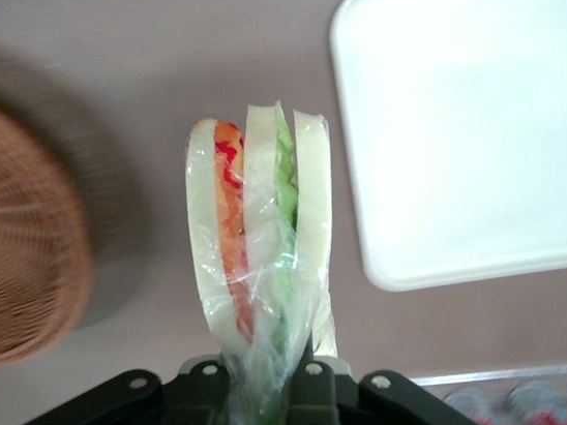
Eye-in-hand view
farther item, the spot at (523, 80) vs the spot at (430, 283) = spot at (430, 283)
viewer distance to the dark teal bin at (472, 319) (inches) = can't see any dark teal bin
lens-to-sandwich at (260, 254) distance (inches) = 5
the spot at (436, 30) range from camera (inches) = 11
